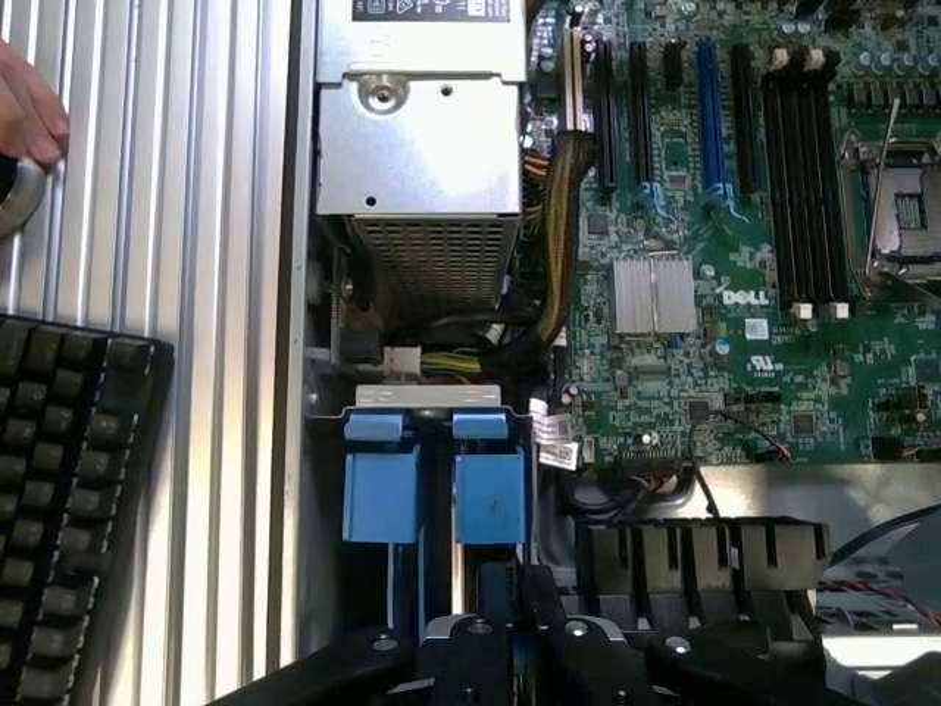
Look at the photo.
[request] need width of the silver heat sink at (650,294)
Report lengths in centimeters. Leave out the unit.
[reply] 4.4
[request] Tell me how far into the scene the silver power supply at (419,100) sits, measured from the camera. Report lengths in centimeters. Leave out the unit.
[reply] 17.9
